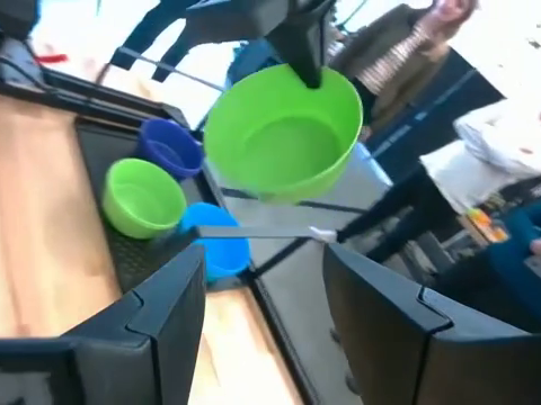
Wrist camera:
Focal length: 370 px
(1) what depth is point (x=175, y=178) at
Use cm.
Solution: 59.0 centimeters
(2) So how far away from us is point (x=269, y=133) in this picture? Use cm.
Solution: 32.5 centimeters
(3) What's the straight distance from point (x=337, y=152) over to point (x=67, y=190)? Use cm.
Solution: 37.2 centimeters
(4) Now find how far point (x=522, y=234) is from point (x=175, y=178). Use cm.
Solution: 168.3 centimeters
(5) How distant is point (x=269, y=133) from point (x=328, y=312)? Use cm.
Solution: 216.8 centimeters
(6) What's the distance to point (x=337, y=152) from the camera position? Use cm.
Solution: 30.1 centimeters
(7) Find the distance between point (x=328, y=312) and the camera. Use cm.
Solution: 232.8 centimeters
(8) Which is farther away in this picture, point (x=522, y=234) or point (x=67, y=190)?
Solution: Point (x=522, y=234)
